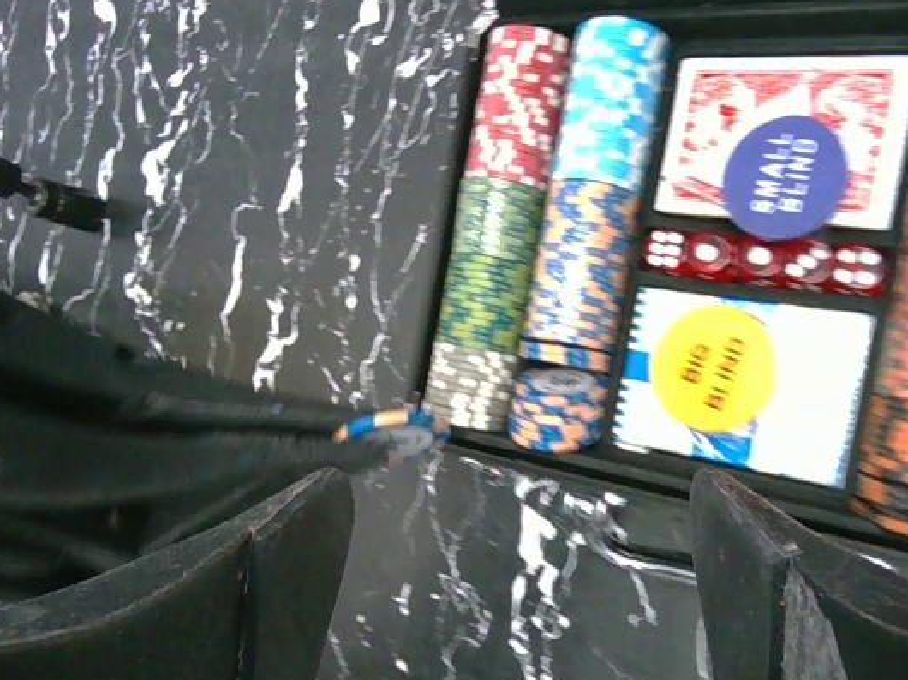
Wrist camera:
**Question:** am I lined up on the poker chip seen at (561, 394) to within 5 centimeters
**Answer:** no

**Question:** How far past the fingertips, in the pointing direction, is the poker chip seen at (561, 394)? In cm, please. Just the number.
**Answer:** 11.6

